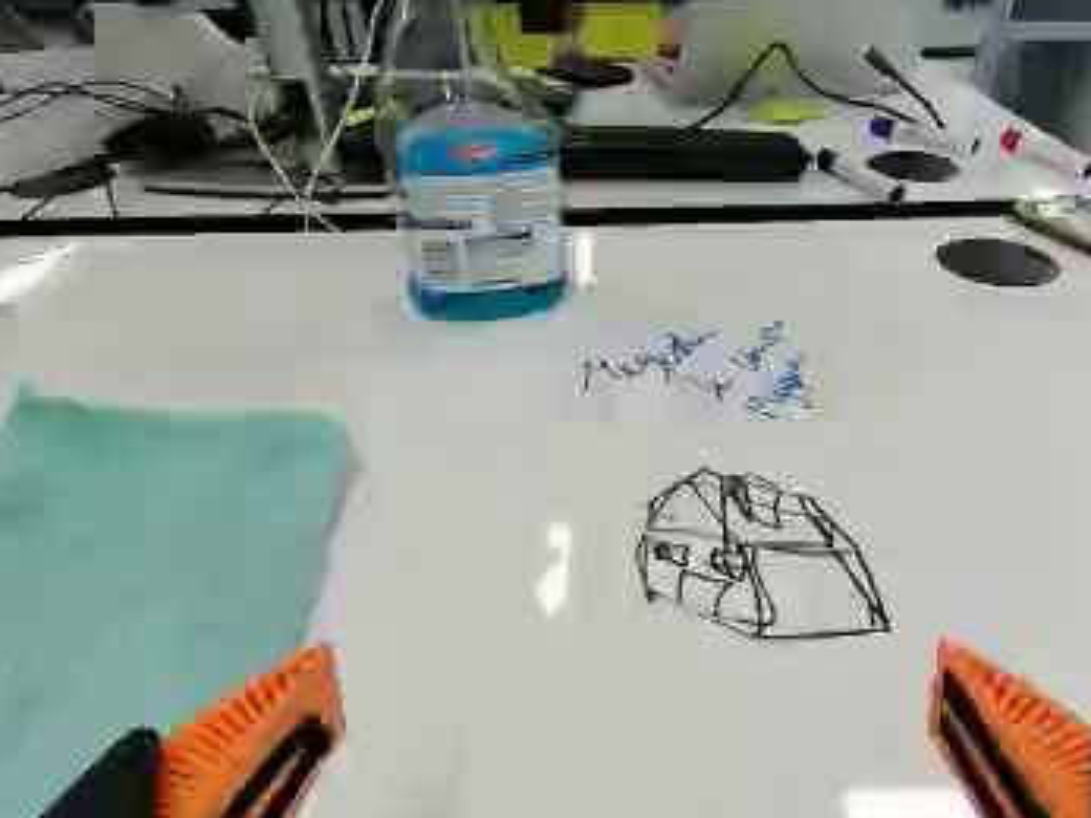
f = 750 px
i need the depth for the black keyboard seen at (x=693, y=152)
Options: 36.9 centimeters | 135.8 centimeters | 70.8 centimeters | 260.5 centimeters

70.8 centimeters

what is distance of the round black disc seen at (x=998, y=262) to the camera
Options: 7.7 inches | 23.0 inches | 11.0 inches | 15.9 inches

23.0 inches

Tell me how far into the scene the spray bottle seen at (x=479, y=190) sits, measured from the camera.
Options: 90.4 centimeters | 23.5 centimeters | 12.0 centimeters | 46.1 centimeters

46.1 centimeters

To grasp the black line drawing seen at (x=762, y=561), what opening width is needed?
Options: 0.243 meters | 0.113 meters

0.113 meters

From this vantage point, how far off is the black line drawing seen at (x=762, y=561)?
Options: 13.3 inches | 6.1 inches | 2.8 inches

13.3 inches

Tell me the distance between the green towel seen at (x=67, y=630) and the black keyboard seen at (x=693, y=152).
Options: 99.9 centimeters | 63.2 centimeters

63.2 centimeters

